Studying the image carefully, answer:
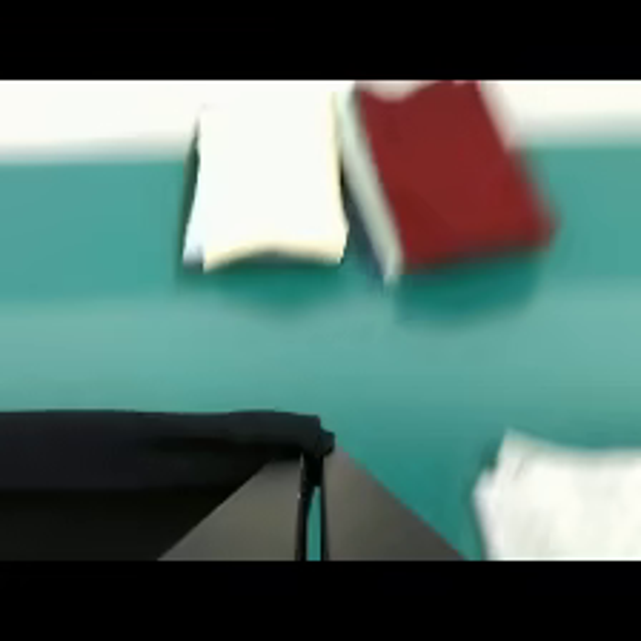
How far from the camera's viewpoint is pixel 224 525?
116mm

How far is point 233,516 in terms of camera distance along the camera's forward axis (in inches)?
4.69

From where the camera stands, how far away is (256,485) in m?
0.135

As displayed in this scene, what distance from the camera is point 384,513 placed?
0.401 ft

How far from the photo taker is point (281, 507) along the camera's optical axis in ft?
0.407

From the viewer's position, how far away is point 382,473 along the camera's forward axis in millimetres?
615

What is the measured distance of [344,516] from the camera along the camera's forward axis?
127mm

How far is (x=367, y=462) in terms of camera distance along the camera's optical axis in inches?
24.57

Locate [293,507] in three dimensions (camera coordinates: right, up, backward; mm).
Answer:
(3, -29, -125)

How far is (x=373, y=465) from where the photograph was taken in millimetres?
621
